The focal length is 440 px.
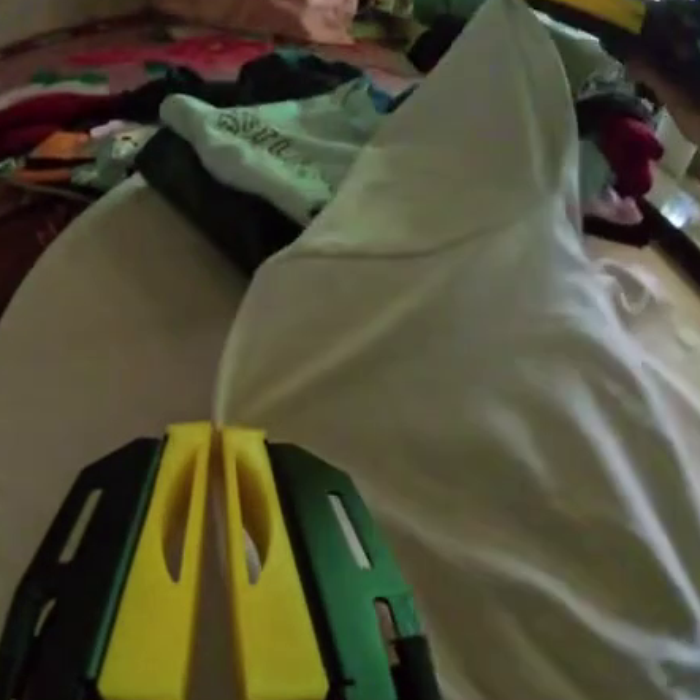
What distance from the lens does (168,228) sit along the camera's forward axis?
0.457 metres

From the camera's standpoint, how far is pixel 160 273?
40.9 cm

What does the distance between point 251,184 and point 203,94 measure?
0.546m

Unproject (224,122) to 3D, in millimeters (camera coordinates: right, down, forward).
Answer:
(-116, -240, 425)

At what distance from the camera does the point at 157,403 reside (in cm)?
31.6

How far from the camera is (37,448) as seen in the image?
267 mm

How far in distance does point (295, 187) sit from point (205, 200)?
3.86 inches

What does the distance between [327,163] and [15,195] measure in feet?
1.665

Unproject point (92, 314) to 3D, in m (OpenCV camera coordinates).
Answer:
(-0.231, -0.040, 0.361)

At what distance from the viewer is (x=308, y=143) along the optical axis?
45.0cm

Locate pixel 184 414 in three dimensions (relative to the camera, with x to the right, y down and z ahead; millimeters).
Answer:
(-123, 47, 314)

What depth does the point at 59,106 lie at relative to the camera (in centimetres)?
65.7

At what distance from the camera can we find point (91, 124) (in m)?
0.703

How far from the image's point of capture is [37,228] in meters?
0.510

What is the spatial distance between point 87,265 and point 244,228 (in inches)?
7.17

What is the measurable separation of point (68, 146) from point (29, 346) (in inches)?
16.72

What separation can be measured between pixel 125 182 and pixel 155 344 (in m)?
0.291

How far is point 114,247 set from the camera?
42.5 cm
